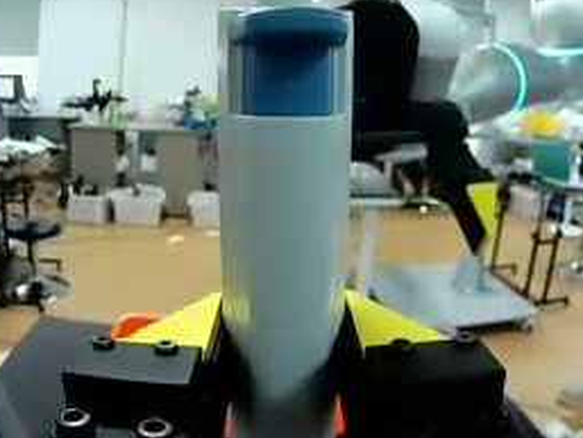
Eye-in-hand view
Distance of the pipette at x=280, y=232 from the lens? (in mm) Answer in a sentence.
In this image, the depth of the pipette at x=280, y=232 is roughly 79 mm.
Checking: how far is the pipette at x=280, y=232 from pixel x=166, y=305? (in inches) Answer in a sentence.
The straight-line distance between the pipette at x=280, y=232 and pixel x=166, y=305 is 99.9 in.
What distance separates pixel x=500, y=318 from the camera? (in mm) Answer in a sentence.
The distance from the camera to pixel x=500, y=318 is 2229 mm.
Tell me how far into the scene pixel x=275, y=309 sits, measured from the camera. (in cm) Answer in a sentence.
Pixel x=275, y=309 sits 8.4 cm from the camera.
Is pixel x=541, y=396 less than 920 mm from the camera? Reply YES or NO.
NO
